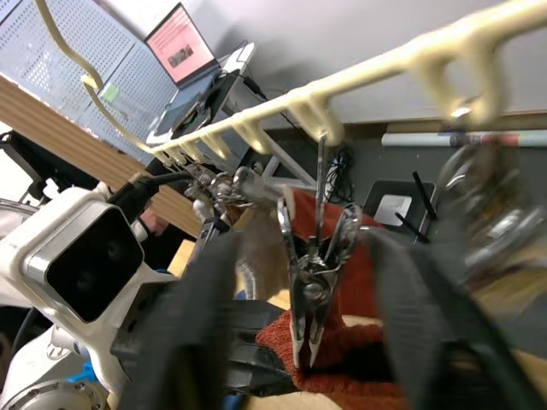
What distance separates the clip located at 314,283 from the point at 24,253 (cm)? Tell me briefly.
That's roughly 10.8 centimeters.

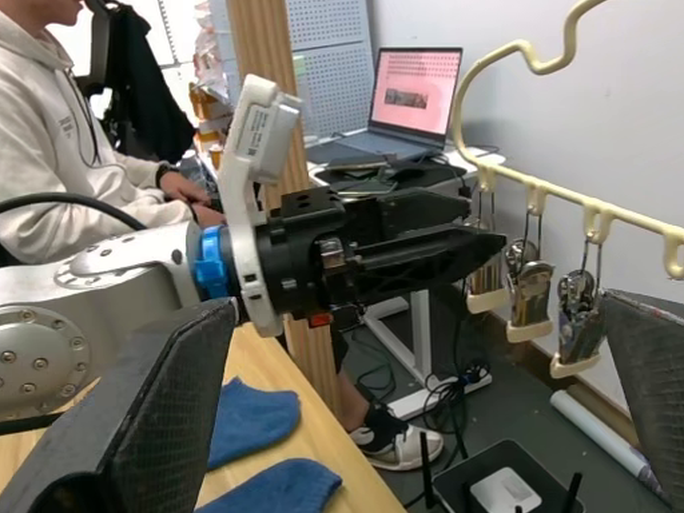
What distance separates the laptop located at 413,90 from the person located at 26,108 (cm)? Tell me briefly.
That's roughly 87.3 centimeters.

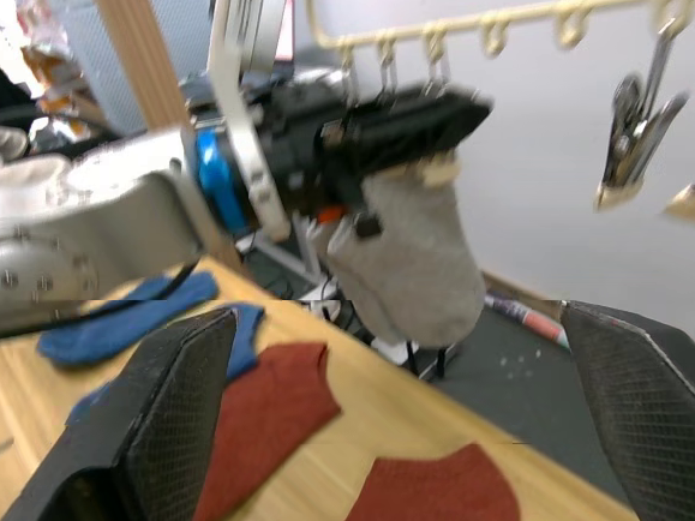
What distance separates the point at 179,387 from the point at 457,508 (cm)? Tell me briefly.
That's roughly 29.1 centimeters.

